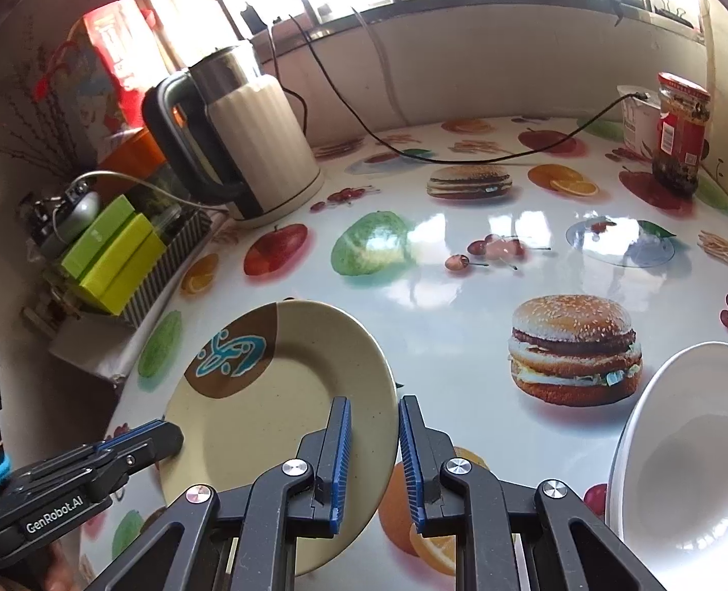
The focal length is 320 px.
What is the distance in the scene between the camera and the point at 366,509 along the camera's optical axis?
95 mm

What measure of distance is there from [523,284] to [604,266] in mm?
74

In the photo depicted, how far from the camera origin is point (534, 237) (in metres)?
0.233

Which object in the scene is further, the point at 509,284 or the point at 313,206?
the point at 313,206

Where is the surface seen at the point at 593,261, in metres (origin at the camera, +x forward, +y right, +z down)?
(0.199, 0.178, -0.031)

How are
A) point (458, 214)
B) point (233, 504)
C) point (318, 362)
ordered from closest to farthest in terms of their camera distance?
point (233, 504) → point (318, 362) → point (458, 214)

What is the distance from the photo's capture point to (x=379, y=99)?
18.09 inches

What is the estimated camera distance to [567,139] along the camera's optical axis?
0.329 metres

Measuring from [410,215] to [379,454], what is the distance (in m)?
0.243

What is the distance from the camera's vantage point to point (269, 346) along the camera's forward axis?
0.169 m

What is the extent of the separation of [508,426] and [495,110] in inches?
19.00

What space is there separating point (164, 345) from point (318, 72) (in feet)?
1.566

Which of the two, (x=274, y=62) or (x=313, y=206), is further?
(x=274, y=62)

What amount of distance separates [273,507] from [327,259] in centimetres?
25.4

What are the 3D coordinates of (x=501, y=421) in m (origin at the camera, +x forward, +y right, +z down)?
(0.154, 0.077, 0.069)

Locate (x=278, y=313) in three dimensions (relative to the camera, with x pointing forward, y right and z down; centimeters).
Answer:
(17.2, -4.8, 1.0)

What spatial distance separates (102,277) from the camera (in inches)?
13.58

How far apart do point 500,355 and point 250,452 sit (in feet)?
0.506

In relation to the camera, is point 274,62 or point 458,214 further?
point 274,62

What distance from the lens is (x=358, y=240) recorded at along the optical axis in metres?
0.302

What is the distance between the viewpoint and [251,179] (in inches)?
13.75

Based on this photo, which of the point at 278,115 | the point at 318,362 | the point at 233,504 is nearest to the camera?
the point at 233,504

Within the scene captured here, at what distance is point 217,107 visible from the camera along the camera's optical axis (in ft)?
0.923
